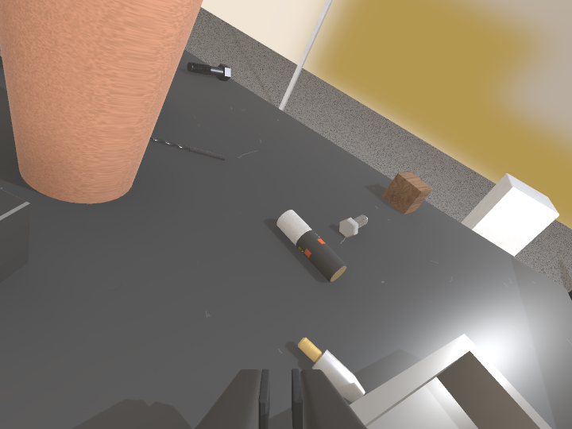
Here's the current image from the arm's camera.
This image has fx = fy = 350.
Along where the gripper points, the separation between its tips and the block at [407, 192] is 221 mm.
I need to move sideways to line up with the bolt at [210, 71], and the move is 76 mm to the left.
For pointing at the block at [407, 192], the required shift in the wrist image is up.
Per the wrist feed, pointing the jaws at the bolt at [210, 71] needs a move up.
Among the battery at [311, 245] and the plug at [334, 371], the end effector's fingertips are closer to the plug.
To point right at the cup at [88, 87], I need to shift 73 mm to the left and 97 mm up.
